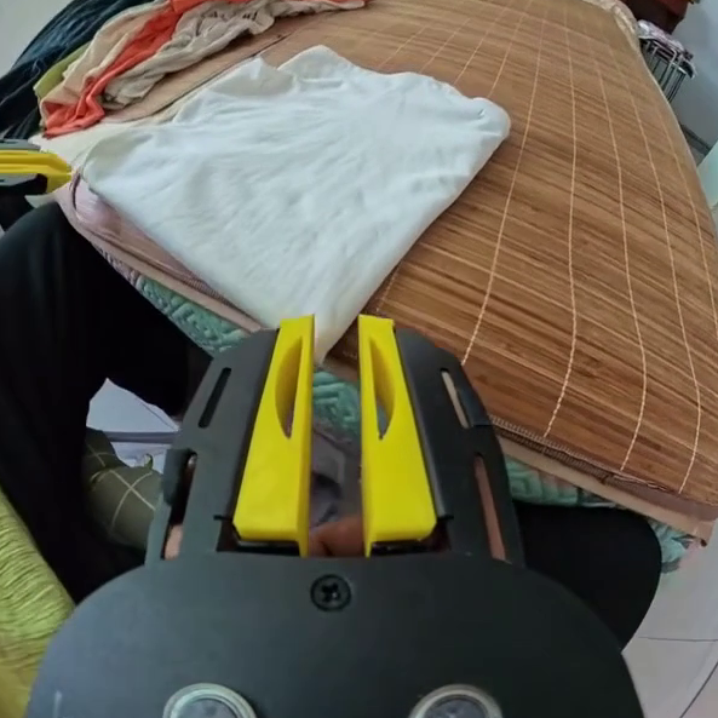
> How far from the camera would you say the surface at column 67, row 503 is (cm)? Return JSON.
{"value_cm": 22}
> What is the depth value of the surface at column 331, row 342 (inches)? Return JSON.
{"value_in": 9}
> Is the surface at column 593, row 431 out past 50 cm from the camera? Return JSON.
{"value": false}
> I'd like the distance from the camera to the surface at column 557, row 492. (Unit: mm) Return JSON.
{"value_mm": 238}
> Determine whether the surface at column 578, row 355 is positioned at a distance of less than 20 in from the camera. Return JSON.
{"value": true}
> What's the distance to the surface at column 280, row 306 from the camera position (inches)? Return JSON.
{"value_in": 9}
